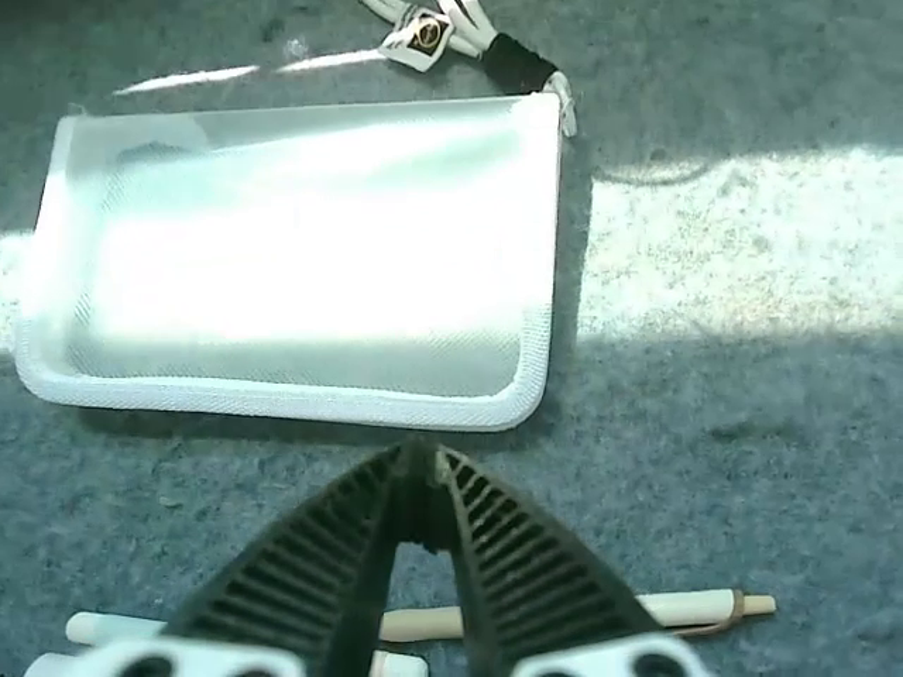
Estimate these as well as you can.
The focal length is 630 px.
I'm about to grab the white pouch. How wide is it in inches? -> 5.5
What's the distance from my viewpoint to the white pouch in inches? -> 10.8
the depth at the beige pen in inches? -> 8.5
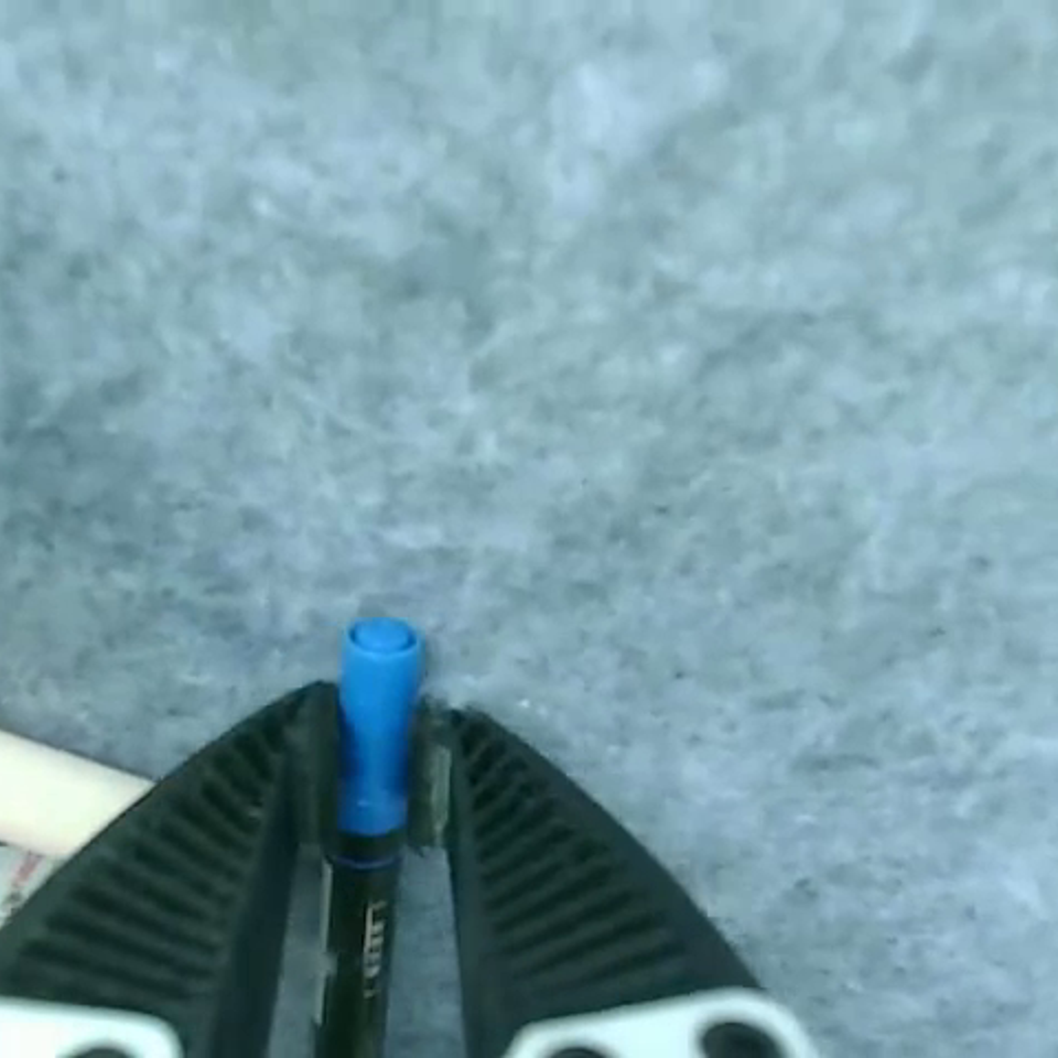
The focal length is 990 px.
What's the distance from my viewpoint to the blue cap in inches? -> 4.4
